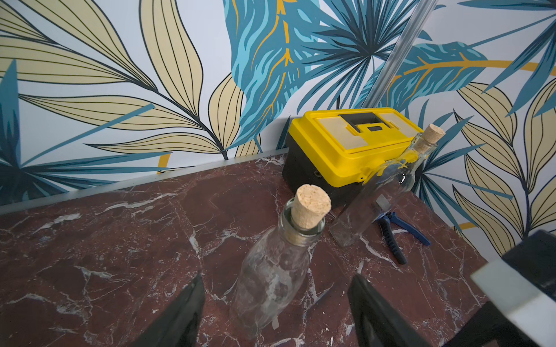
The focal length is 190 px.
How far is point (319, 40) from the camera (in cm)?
46.3
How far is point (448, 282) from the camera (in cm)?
43.9
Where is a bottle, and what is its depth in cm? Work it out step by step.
Location: (271, 270)
Endpoints: (254, 245), (305, 275)
Apparent span = sqrt((305 - 254)^2 + (275 - 245)^2) = 59 px
Physical span ≈ 5.1 cm
Distance from the camera = focal length * physical span / apparent span = 190 * 5.1 / 59 = 16.4 cm
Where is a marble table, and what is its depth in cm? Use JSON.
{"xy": [90, 255], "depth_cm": 30.6}
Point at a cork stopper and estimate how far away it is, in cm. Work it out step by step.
Location: (311, 204)
Endpoints: (293, 201), (326, 214)
Apparent span = sqrt((326 - 293)^2 + (214 - 201)^2) = 35 px
Physical span ≈ 2.1 cm
Distance from the camera = focal length * physical span / apparent span = 190 * 2.1 / 35 = 11.4 cm
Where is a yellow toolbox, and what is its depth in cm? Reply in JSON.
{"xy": [352, 147], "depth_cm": 36.9}
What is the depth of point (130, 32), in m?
0.286
